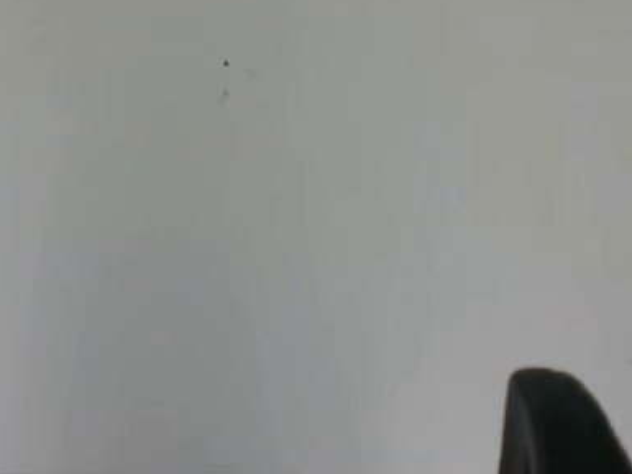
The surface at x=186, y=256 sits 505 millimeters from the camera.
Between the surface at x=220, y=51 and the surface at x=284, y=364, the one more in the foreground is the surface at x=284, y=364.
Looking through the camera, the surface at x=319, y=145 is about 536 millimeters away.
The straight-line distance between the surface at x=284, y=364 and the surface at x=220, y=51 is 187 millimeters.
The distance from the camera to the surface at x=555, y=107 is 550 millimeters.
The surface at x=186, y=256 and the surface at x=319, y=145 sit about 95 millimeters from each other.
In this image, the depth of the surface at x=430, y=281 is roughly 504 millimeters.
